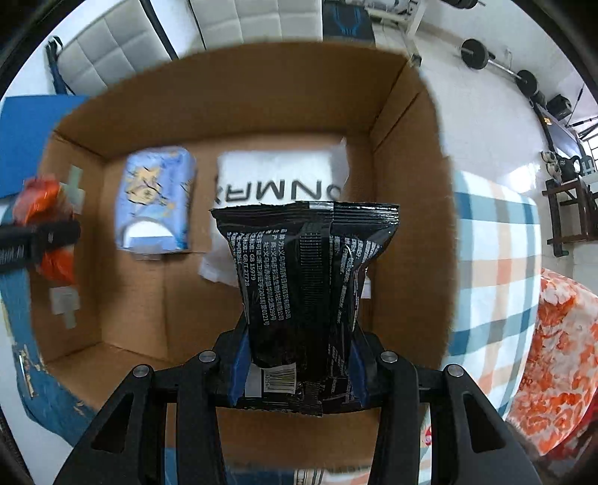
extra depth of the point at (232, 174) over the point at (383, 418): 9.3 centimetres
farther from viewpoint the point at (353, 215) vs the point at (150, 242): the point at (150, 242)
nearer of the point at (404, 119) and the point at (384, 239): the point at (384, 239)
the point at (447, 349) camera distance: 9.1 centimetres
